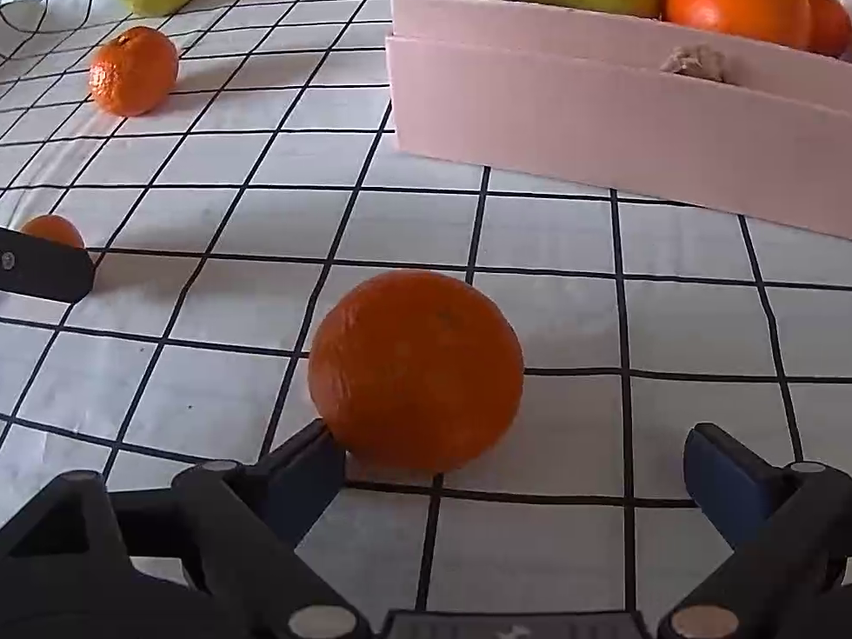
The z-distance from the camera to the pink box is 22 cm.
The real-world width of the large orange at (417, 358) is close to 4 cm.
The range from the camera to the large orange at (417, 358) is 12 cm.
The distance from the large orange at (417, 358) to the pink box at (499, 79) is 13 cm.
